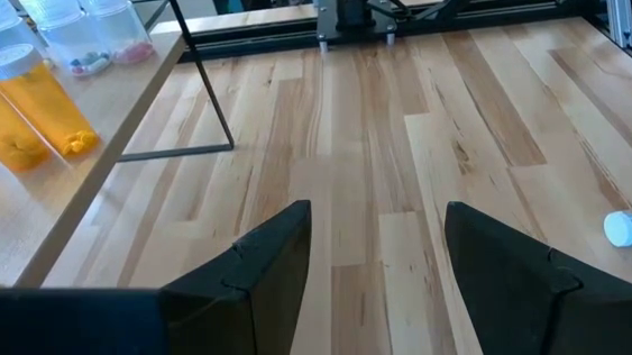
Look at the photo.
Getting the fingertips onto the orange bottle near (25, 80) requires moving 0.178m left, 0.029m up and 0.089m forward.
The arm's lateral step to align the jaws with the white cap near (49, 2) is 0.226m left.
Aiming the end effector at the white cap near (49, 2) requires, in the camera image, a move up.
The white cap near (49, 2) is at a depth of 0.255m.
